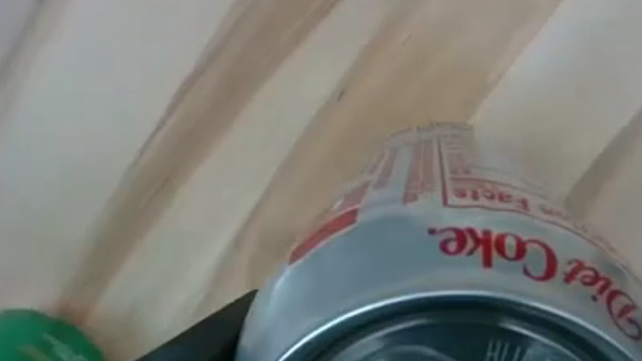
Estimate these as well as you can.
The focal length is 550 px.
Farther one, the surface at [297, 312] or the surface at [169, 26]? the surface at [169, 26]
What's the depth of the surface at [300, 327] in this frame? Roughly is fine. 67 millimetres
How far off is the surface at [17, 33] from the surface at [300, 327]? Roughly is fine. 188 millimetres
